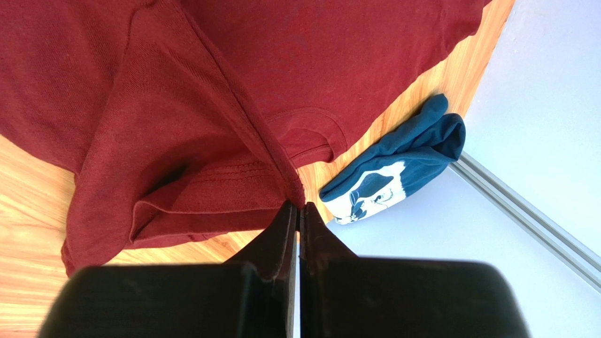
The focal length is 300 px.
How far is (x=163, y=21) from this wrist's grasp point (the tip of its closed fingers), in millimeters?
113

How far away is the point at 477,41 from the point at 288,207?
15.04 inches

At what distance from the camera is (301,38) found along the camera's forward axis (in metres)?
0.224

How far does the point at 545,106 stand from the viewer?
1.308 feet

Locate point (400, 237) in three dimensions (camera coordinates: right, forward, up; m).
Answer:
(0.191, 0.557, -0.128)

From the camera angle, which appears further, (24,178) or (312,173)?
(312,173)

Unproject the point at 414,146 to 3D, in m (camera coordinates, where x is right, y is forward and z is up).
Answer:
(0.163, 0.418, 0.030)

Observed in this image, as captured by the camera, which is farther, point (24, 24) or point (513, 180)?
point (513, 180)

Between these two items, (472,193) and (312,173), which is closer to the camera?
(312,173)

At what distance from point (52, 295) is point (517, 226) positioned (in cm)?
66.1

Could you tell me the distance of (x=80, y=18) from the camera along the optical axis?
5.67 inches

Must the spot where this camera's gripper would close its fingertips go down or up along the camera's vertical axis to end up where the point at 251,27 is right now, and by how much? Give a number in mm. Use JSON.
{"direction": "up", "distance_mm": 109}

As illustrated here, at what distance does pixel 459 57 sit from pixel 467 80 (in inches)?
3.00

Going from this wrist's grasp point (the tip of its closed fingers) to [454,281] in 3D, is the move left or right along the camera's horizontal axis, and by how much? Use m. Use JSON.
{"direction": "right", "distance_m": 0.017}

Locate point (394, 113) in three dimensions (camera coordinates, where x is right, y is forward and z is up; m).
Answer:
(0.125, 0.386, 0.069)

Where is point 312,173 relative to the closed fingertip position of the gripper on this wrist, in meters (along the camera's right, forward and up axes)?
(0.021, 0.228, 0.010)

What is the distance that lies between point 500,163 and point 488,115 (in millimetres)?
96

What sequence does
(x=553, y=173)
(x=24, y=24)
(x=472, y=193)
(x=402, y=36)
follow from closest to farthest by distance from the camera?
(x=24, y=24), (x=402, y=36), (x=553, y=173), (x=472, y=193)

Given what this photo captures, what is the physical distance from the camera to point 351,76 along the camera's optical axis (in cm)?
28.5

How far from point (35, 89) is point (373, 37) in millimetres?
243

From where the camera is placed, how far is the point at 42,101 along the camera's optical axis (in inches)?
6.26

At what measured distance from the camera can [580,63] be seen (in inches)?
13.32

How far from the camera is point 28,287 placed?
24.7 cm

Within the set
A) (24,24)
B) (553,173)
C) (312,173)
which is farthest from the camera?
(553,173)

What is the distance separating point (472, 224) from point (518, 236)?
0.239ft

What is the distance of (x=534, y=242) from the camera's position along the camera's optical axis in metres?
0.510

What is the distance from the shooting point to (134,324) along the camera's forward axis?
3.0 cm
